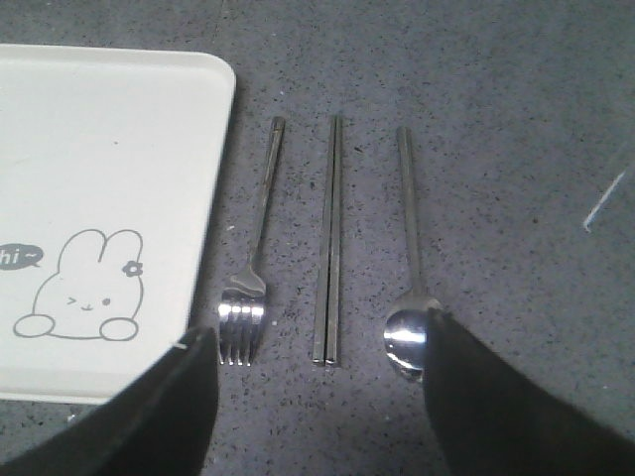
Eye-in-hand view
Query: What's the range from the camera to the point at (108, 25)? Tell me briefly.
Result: About 42.4 centimetres.
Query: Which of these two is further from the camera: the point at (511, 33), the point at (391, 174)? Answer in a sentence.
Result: I'd go with the point at (511, 33).
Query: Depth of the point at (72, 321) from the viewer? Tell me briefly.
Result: Roughly 27.2 centimetres.
